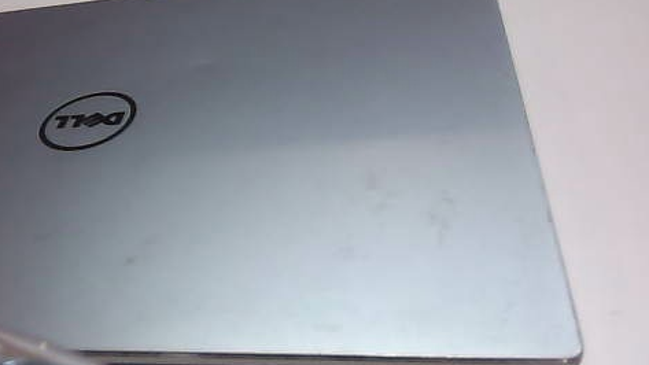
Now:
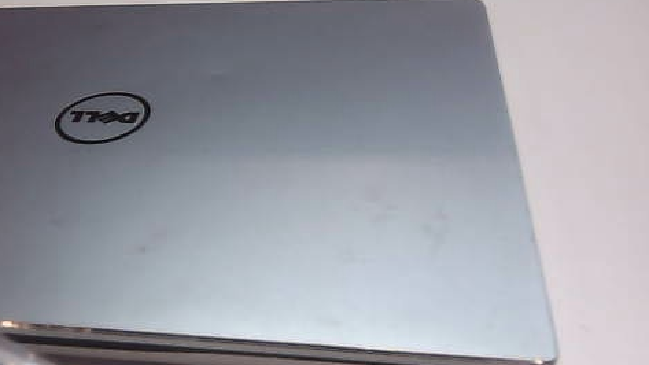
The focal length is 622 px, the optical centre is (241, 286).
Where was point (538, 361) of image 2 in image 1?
[561, 359]
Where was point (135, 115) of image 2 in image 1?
[120, 116]
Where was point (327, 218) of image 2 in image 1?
[324, 213]
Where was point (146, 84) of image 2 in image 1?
[131, 81]
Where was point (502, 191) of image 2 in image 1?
[514, 169]
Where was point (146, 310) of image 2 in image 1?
[135, 327]
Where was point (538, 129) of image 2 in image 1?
[553, 95]
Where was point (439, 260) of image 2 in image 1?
[447, 251]
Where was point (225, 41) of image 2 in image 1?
[214, 29]
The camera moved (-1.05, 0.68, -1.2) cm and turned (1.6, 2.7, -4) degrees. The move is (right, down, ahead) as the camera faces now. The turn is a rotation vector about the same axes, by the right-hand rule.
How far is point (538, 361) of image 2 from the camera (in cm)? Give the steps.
Match in image 1: (561, 359)
Lens distortion: small
With the camera's turn undone = (561, 359) rotated by (-1.6, -2.7, 4) degrees = (520, 396)
Disparity in y = 396 − 361 = 35 px
Pixels from centre = 396 − 286 = 110 px
Depth = (focal length × move down − pixels from centre × move ahead) / disparity = (622 × 0.68 − 110 × (-1.2)) / 35 = (422.96 − (-132)) / 35 = 554.96 / 35 = 15.9 cm
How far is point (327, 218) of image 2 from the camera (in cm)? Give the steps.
Match in image 1: (324, 213)
Lens distortion: small
With the camera's turn undone = (324, 213) rotated by (-1.6, -2.7, 4) degrees = (298, 236)
Disparity in x = 298 − 327 = -29 px
Pixels from centre = 298 − 241 = 57 px
Depth = (focal length × move right − pixels from centre × move ahead) / disparity = (622 × (-1.05) − 57 × (-1.2)) / (-29) = (-653.1 − (-68.4)) / (-29) = -584.7 / (-29) = 20.2 cm
